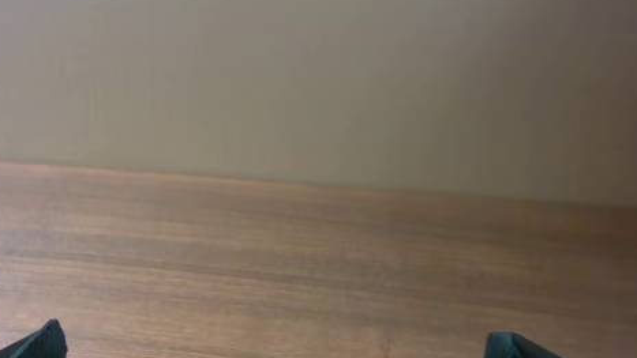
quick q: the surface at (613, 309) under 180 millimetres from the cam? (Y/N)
N
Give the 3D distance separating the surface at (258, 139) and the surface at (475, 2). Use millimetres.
318 millimetres
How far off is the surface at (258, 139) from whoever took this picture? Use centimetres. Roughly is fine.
61 centimetres
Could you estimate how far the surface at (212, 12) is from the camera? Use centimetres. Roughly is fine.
54 centimetres
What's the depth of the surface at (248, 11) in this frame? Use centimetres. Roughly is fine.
54 centimetres
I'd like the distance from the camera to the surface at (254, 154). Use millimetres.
621 millimetres
